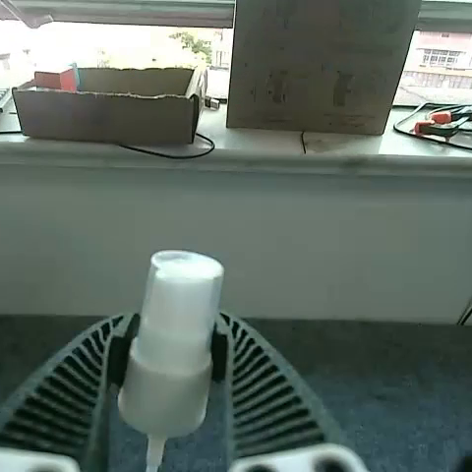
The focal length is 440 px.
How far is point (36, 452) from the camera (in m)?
0.074
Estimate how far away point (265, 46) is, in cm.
46.5
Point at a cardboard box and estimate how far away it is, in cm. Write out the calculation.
Pixel: (119, 105)
Opposite edges: (16, 106), (202, 106)
Size in pixels = 202 - 16 = 186 px
Real size ~ 18.3 cm
Depth = focal length * real size / size in pixels = 440 * 18.3 / 186 = 43.3 cm
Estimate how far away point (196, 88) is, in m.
0.435
